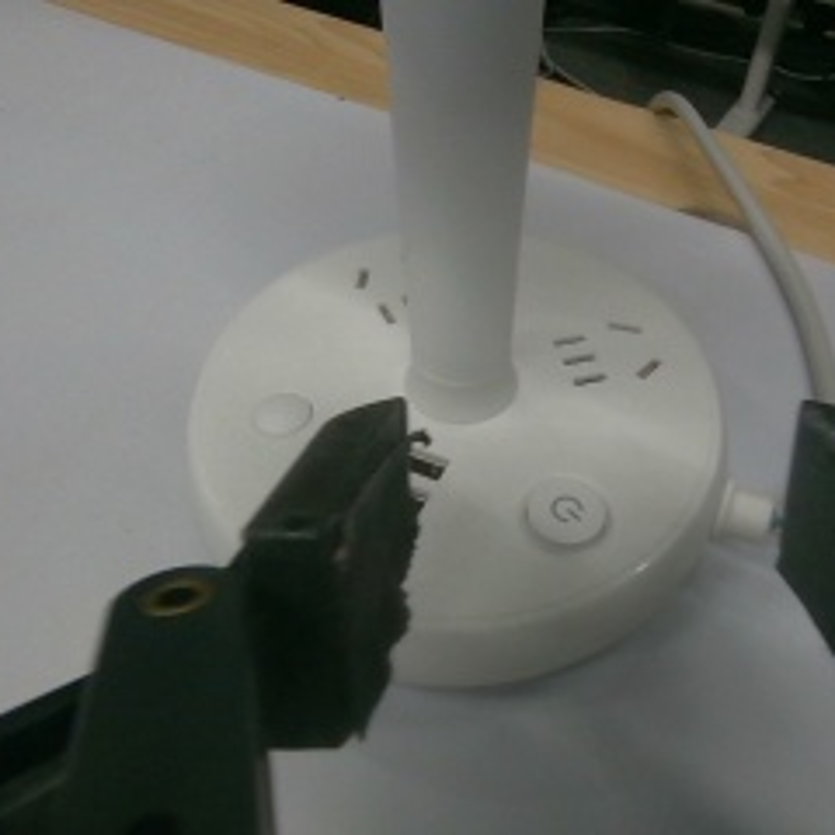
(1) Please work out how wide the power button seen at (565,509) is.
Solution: about 0.015 m
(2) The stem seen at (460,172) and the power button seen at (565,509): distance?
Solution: about 0.066 m
